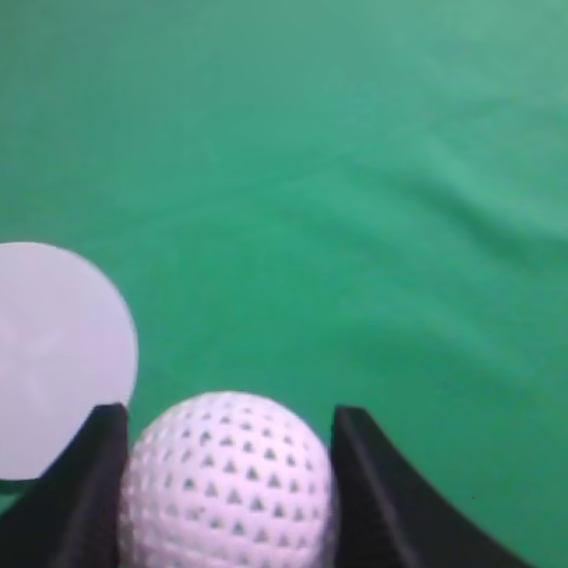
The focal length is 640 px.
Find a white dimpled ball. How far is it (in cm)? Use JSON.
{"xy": [225, 504], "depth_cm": 9.4}
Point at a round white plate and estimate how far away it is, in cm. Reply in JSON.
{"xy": [16, 355], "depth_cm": 32.0}
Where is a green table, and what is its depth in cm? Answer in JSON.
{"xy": [391, 195], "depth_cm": 30.0}
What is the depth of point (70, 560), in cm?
7.4
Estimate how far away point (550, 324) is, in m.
0.28
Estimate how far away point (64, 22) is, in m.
0.35
